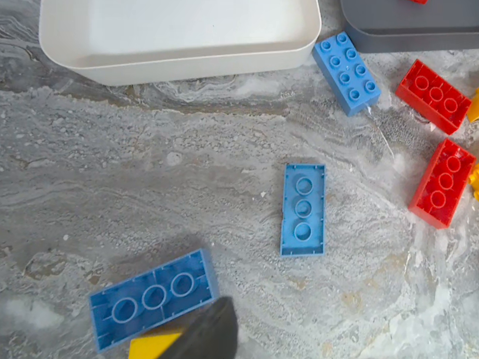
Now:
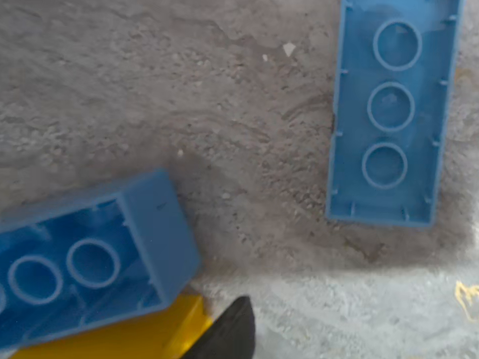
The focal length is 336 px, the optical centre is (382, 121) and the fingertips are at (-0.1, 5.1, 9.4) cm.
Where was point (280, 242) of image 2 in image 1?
[257, 283]
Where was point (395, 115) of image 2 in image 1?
[306, 211]
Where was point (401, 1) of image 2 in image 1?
[305, 171]
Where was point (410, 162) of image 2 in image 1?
[313, 228]
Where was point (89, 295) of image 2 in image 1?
[178, 301]
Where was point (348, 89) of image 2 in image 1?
[287, 203]
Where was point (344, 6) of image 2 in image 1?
[285, 175]
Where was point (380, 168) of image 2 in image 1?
[301, 233]
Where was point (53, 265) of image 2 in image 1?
[164, 288]
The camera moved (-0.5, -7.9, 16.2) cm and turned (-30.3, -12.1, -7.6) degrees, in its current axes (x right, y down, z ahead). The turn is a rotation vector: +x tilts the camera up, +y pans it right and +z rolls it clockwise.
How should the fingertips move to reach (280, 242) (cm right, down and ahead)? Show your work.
Same point in image 1: (257, 283)
Lens distortion: small, but non-square pixels can throw off triangulation
Depth by eye ≈ 11.2 cm
Right of the camera ≈ -3.4 cm
Down from the camera ≈ 3.7 cm
Offset = (right, down, depth) - fingertips = (-3.4, 3.7, 11.2) - (-0.1, 5.1, 9.4) = (-3.3, -1.4, 1.8) cm
Between the fingers? no
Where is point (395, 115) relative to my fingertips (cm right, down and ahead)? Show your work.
Same point in image 1: (306, 211)
Lens distortion: small, but non-square pixels can throw off triangulation
Depth by eye ≈ 9.6 cm
Right of the camera = (x - centre x) · depth / focal length = (395 - 382) · 9.6 / 336 = 0.4 cm
Down from the camera = (y - centre y) · depth / focal length = (115 - 121) · 9.6 / 336 = -0.2 cm
Offset = (right, down, depth) - fingertips = (0.4, -0.2, 9.6) - (-0.1, 5.1, 9.4) = (0.5, -5.3, 0.2) cm
Between the fingers? no
